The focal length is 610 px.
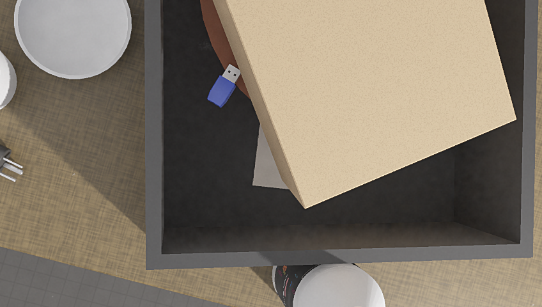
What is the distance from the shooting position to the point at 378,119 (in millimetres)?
411

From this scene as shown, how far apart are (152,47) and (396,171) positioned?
27.2 centimetres

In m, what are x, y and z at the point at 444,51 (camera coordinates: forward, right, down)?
(0.410, 0.116, -0.068)

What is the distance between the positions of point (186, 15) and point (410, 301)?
0.345 meters

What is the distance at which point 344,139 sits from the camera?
0.410 metres

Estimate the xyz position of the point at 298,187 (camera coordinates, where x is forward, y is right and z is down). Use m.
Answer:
(0.411, 0.019, 0.022)

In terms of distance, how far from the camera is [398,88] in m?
0.409

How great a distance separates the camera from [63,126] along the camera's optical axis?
1.775ft

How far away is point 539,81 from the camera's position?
2.000 ft

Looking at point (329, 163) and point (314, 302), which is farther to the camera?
point (314, 302)

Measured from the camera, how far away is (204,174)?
1.834 feet

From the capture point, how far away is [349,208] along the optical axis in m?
0.582

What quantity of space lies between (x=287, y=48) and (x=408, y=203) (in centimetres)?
26.0

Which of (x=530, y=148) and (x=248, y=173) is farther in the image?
(x=248, y=173)

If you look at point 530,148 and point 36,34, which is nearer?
point 530,148

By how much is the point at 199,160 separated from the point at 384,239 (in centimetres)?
17.9

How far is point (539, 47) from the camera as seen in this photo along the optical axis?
0.608m

